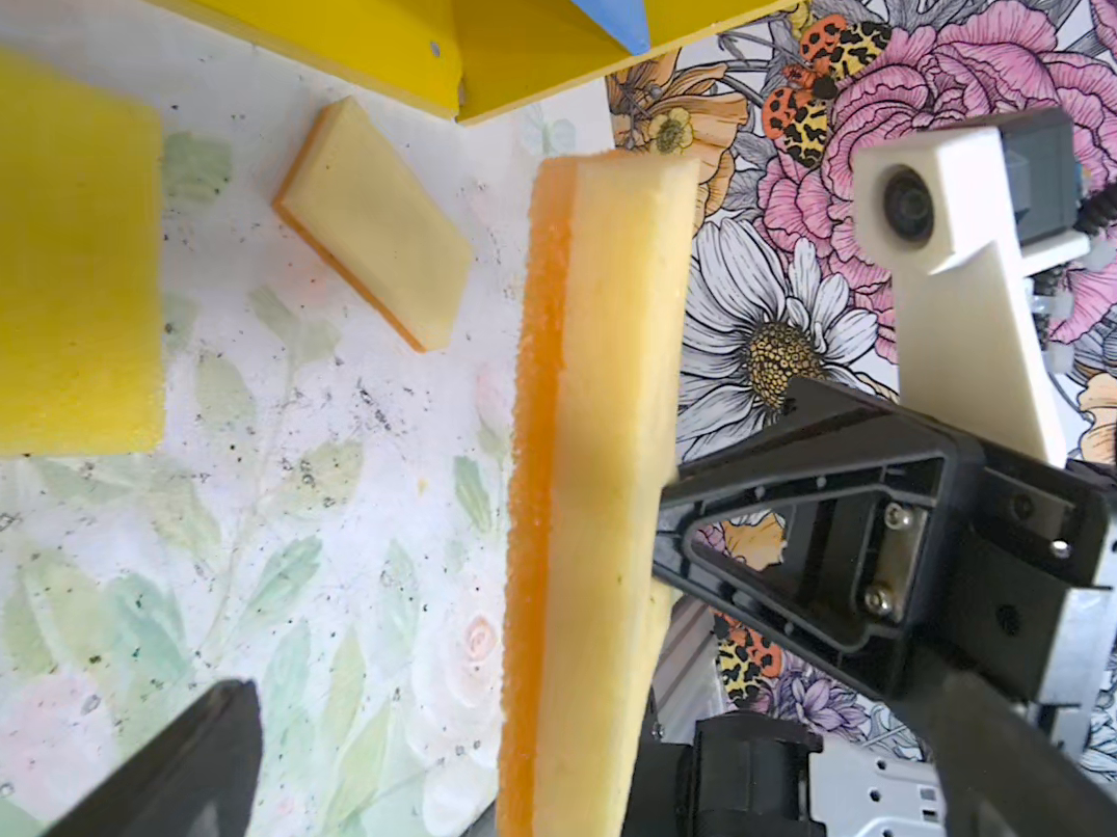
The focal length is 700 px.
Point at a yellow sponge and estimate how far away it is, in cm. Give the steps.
Location: (19, 323)
Edges: (15, 54), (15, 454)
Size in the image = 454 - 54 = 400 px
Actual size ≈ 11.5 cm
Depth = focal length * actual size / size in the image = 700 * 11.5 / 400 = 20.1 cm
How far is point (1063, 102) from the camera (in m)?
0.66
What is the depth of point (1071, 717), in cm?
15.9
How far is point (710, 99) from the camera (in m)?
0.81
